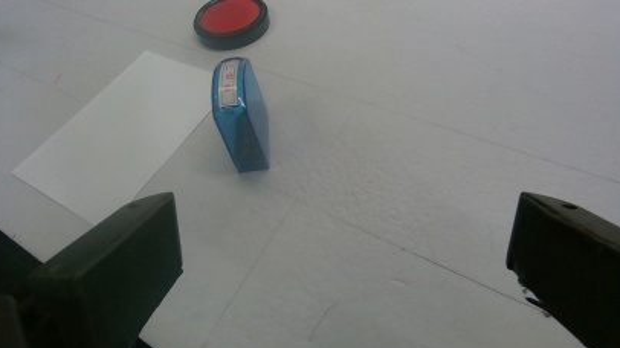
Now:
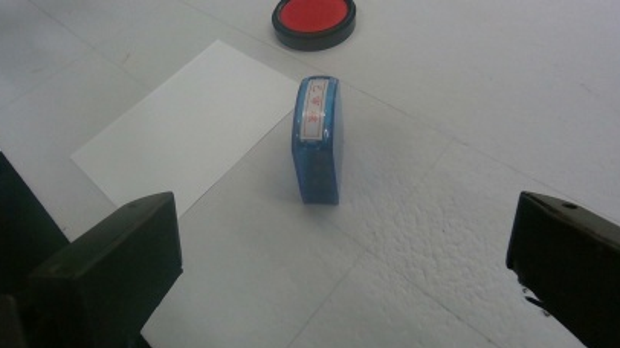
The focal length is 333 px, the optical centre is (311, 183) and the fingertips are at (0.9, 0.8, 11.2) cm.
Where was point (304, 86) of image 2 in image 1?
[218, 67]
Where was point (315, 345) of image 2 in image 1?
[262, 283]
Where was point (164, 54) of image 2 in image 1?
[95, 69]
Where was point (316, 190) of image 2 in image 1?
[246, 157]
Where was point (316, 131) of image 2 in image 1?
[232, 99]
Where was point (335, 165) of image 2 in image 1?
[256, 131]
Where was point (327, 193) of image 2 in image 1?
[255, 158]
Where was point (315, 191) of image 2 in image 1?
[245, 159]
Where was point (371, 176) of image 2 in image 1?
[295, 142]
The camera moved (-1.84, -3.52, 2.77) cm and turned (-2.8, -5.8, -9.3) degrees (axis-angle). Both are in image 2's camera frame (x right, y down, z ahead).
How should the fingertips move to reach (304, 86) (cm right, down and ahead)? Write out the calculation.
Same point in image 1: (218, 67)
Lens distortion: small
Without the rotation = (218, 67) rotated by (2.8, 5.8, 9.3) degrees = (273, 40)
Disparity in y = 40 − 86 = -46 px
Pixels from centre = 40 − 183 = -143 px
Depth = (focal length × move down − pixels from centre × move ahead) / disparity = (333 × (-3.52) − (-143) × 2.77) / (-46) = (-1172.16 − (-396.11)) / (-46) = -776.05 / (-46) = 16.9 cm
Right of the camera = (x − centre x) × depth / focal length = (304 − 311) × 16.9 / 333 = -0.4 cm
Down from the camera = (y − centre y) × depth / focal length = (86 − 183) × 16.9 / 333 = -4.9 cm
Offset = (right, down, depth) − fingertips = (-0.4, -4.9, 16.9) − (0.9, 0.8, 11.2) = (-1.3, -5.7, 5.7) cm
Between the fingers? no
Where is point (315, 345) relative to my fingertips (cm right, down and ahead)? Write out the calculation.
Same point in image 1: (262, 283)
Lens distortion: small
Without the rotation = (262, 283) rotated by (2.8, 5.8, 9.3) degrees = (283, 258)
Disparity in y = 258 − 345 = -87 px
Pixels from centre = 258 − 183 = 75 px
Depth = (focal length × move down − pixels from centre × move ahead) / disparity = (333 × (-3.52) − 75 × 2.77) / (-87) = (-1172.16 − 207.75) / (-87) = -1379.91 / (-87) = 15.9 cm
Right of the camera = (x − centre x) × depth / focal length = (315 − 311) × 15.9 / 333 = 0.2 cm
Down from the camera = (y − centre y) × depth / focal length = (345 − 183) × 15.9 / 333 = 7.7 cm
Offset = (right, down, depth) − fingertips = (0.2, 7.7, 15.9) − (0.9, 0.8, 11.2) = (-0.7, 6.9, 4.7) cm
Between the fingers? no
